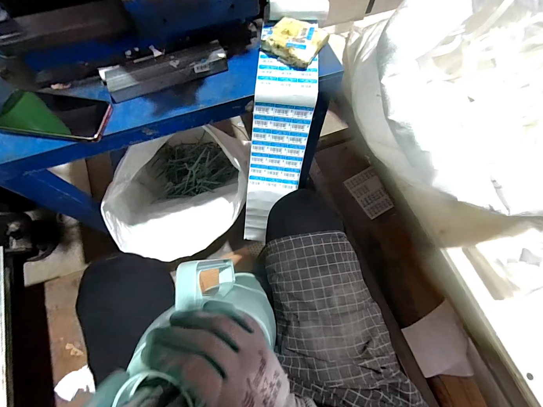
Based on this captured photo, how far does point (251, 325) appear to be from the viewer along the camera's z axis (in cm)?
27.0

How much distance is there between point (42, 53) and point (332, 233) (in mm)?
561

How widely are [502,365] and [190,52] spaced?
712 mm

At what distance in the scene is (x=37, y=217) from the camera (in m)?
1.058

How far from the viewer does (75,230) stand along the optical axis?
1.044 metres

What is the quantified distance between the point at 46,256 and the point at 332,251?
1.158 m

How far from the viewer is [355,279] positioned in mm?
407

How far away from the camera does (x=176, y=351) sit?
8.69 inches

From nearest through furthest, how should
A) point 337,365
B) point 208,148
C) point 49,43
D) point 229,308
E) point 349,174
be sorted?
point 229,308, point 337,365, point 49,43, point 208,148, point 349,174

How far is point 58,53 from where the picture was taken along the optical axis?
455 millimetres

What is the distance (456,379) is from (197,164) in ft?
3.241

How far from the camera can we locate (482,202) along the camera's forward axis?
0.313 m

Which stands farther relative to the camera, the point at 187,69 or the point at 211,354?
the point at 187,69

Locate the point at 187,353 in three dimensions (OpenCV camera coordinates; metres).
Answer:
(-0.070, 0.125, 0.221)

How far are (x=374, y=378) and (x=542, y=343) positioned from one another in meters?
0.298

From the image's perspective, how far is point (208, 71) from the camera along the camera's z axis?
470 mm

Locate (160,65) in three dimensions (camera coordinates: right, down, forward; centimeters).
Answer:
(-18.9, -23.4, 45.3)

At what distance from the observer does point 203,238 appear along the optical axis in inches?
29.71

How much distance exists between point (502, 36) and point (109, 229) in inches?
32.23

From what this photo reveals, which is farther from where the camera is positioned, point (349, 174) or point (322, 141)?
point (349, 174)

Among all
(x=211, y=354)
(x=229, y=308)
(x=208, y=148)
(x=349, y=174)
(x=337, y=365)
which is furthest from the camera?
(x=349, y=174)

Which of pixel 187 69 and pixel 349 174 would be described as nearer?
pixel 187 69

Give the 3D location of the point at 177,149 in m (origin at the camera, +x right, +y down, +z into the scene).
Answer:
(-0.404, -0.233, 1.143)
